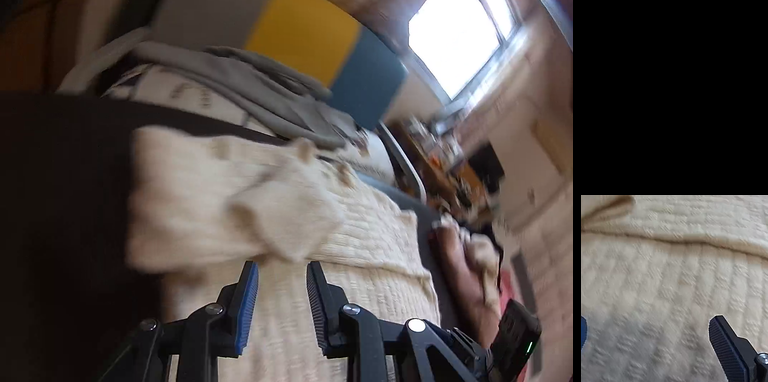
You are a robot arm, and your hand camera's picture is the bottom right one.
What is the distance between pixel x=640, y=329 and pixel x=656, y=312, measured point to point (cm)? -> Around 1.9 centimetres
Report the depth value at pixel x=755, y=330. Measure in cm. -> Around 14.4 centimetres
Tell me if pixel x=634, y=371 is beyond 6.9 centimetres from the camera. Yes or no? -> Yes
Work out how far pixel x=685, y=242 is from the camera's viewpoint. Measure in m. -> Around 0.201 metres
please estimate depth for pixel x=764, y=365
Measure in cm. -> Around 7.2 centimetres
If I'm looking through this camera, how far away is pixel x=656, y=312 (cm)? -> Around 16.3 centimetres
